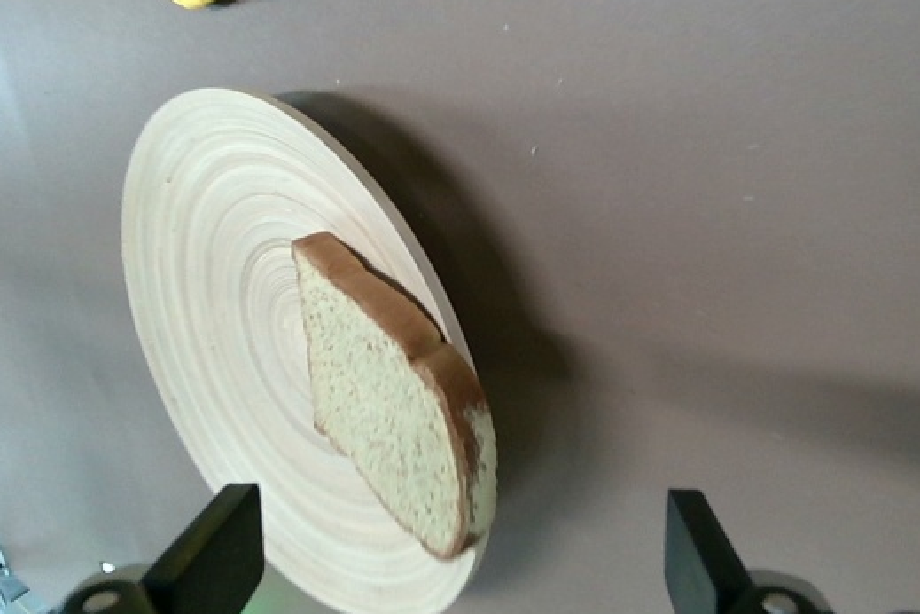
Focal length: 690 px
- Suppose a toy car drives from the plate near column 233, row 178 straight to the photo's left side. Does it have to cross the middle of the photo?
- No
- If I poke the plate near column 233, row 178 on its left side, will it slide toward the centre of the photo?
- Yes
